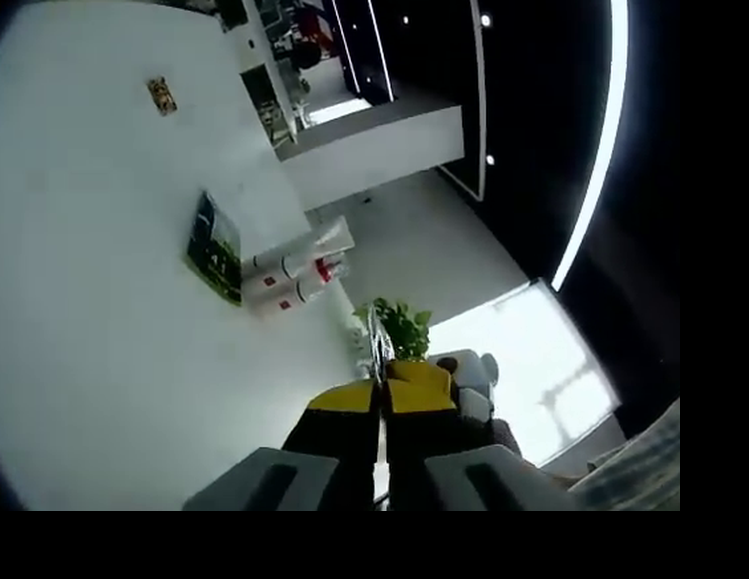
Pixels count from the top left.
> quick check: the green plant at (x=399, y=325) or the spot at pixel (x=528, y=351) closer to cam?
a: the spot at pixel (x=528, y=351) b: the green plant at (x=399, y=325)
b
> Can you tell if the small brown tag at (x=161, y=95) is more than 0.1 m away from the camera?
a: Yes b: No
a
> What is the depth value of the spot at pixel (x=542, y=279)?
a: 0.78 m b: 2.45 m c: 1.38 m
b
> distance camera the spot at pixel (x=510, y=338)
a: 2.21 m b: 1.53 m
a
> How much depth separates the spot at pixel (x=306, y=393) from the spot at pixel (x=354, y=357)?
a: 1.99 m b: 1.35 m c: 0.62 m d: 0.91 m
c
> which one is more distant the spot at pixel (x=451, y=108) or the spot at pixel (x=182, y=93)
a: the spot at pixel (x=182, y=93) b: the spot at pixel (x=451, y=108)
b
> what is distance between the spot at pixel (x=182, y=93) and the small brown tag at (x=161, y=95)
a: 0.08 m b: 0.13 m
a
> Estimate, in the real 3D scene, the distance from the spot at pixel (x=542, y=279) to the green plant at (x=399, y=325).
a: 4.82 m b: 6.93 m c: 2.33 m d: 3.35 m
c
